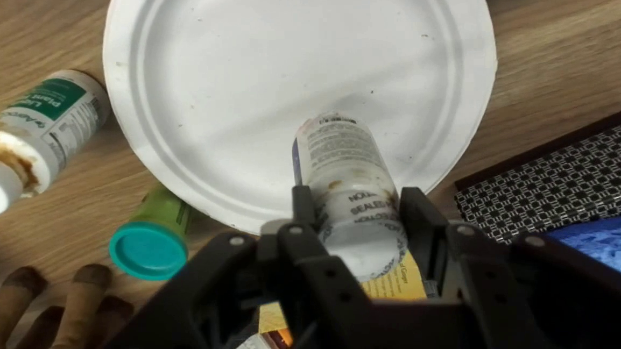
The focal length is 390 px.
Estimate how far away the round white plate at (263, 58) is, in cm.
22.6
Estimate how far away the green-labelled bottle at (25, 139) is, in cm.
19.3
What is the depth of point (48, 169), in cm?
19.6
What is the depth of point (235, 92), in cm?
24.7
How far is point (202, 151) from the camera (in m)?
0.27
